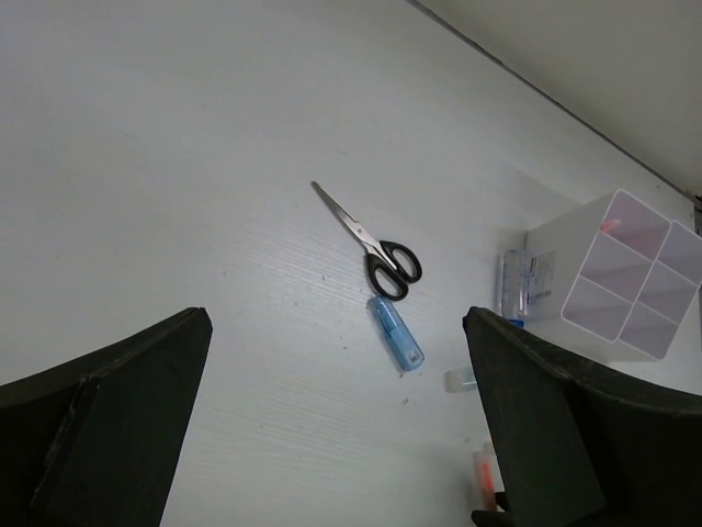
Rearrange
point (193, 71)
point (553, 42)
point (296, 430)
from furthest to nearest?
1. point (553, 42)
2. point (193, 71)
3. point (296, 430)

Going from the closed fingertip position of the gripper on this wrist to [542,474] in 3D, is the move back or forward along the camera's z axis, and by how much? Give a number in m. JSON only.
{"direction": "back", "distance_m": 0.057}

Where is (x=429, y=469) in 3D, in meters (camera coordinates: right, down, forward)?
(0.077, 0.205, 0.438)

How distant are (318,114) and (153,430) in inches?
16.67

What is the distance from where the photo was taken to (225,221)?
40.0cm

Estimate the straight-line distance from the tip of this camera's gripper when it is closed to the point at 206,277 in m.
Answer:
0.264

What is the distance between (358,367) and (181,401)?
31.3 cm

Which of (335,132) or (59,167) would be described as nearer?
(59,167)

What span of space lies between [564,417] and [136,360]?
9.4 cm

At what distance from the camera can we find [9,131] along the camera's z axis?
338 mm

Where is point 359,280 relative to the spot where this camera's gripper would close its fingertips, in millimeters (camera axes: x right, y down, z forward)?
(11, -5, 301)

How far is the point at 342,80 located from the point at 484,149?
0.216m

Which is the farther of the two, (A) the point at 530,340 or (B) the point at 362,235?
(B) the point at 362,235

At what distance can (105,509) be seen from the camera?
0.293ft

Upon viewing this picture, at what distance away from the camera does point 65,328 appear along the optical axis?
1.067 feet

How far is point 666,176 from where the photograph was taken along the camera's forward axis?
2.605ft

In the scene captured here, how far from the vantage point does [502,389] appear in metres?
0.116

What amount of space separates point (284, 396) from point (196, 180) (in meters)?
0.215

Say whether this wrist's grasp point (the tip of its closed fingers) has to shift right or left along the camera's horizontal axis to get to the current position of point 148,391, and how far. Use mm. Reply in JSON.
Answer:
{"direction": "left", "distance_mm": 45}

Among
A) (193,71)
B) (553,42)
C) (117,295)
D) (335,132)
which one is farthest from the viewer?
(553,42)

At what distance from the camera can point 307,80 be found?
1.569ft

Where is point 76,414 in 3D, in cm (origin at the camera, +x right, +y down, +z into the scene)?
(-5.2, 2.7, 7.9)

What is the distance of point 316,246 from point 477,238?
0.220 meters

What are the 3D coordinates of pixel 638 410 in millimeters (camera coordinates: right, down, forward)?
(41, 20, 62)

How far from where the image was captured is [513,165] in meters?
0.604

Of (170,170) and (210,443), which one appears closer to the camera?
(210,443)

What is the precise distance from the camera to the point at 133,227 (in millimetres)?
363
